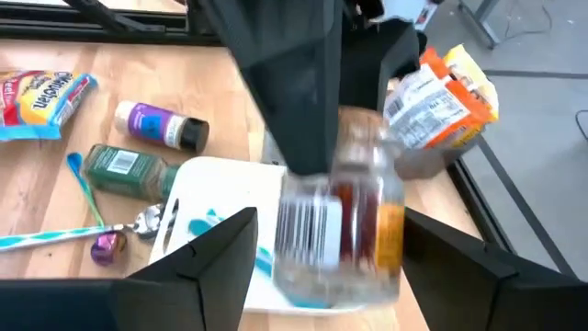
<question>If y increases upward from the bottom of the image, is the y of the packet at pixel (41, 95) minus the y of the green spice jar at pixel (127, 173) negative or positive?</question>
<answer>positive</answer>
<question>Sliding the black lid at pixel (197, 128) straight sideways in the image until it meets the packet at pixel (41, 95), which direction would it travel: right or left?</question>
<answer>left</answer>
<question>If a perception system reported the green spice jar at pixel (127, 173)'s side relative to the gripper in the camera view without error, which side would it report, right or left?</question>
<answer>left</answer>
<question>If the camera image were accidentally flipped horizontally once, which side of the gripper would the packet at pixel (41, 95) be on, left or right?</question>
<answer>right</answer>
